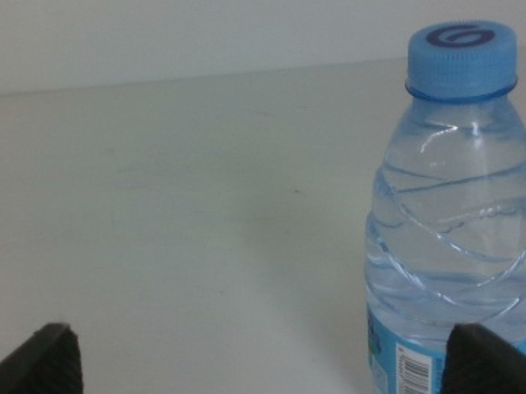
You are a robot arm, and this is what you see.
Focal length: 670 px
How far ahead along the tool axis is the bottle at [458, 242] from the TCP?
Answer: 8.9 cm along the approach axis.
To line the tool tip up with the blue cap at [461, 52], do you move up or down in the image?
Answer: Move the hand up.
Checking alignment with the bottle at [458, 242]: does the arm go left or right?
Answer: Easy: right.
